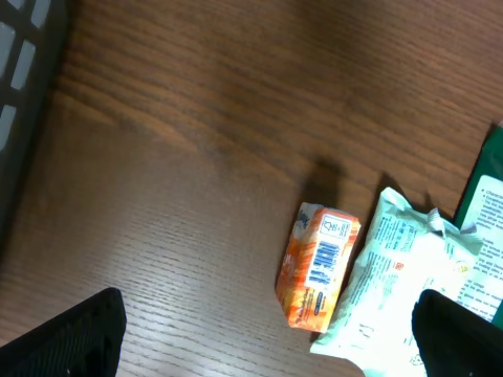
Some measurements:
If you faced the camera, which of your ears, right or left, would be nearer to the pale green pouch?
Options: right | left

left

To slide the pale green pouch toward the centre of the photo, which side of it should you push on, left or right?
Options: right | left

right

